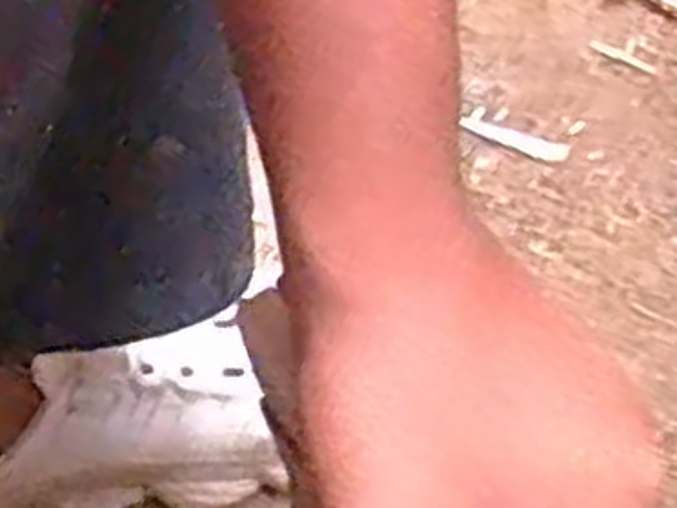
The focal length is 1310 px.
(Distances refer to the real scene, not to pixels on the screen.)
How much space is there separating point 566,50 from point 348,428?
1.735 ft

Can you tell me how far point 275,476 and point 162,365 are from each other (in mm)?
84

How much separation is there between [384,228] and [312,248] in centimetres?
1.7

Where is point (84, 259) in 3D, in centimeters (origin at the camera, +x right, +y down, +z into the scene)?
(-9.0, 0.2, 46.2)

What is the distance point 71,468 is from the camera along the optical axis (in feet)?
1.87

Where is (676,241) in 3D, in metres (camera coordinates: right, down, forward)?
(0.178, -0.007, 0.697)

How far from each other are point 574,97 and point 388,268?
1.598 ft

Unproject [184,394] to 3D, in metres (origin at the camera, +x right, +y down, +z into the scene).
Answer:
(-0.066, 0.060, 0.562)

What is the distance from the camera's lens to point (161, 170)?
435 mm

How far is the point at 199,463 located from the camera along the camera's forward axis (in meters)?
0.58

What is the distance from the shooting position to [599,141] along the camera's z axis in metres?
0.74

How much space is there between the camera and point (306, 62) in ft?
0.92

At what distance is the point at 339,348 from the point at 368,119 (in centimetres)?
5.1

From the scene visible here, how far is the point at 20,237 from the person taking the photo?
45.1cm

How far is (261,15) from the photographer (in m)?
0.28

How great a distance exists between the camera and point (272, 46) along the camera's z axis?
28.3 centimetres

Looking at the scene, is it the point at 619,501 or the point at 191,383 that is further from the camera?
the point at 191,383

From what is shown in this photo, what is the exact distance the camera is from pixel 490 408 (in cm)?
30.3

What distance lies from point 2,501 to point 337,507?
0.33 metres
